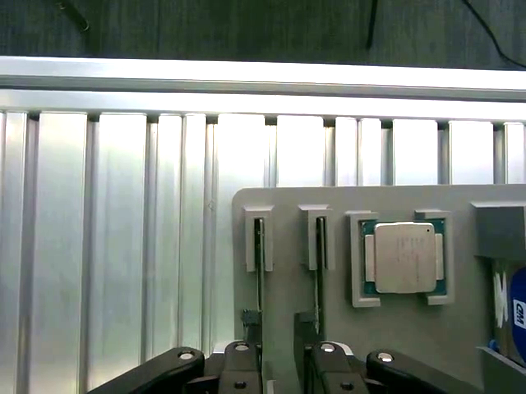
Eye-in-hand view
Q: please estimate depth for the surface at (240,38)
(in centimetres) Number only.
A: 107.8
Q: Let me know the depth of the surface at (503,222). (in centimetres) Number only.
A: 19.0
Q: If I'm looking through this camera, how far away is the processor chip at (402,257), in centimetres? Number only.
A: 19.7
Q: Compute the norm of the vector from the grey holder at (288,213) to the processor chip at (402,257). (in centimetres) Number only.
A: 7.5
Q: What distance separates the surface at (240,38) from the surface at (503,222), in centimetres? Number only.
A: 107.1
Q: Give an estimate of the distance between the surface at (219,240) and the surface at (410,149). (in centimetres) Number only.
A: 14.4
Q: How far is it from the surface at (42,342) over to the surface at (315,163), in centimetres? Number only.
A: 21.5
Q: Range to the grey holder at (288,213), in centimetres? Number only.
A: 21.0
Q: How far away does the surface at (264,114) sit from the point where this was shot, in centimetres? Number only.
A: 22.1
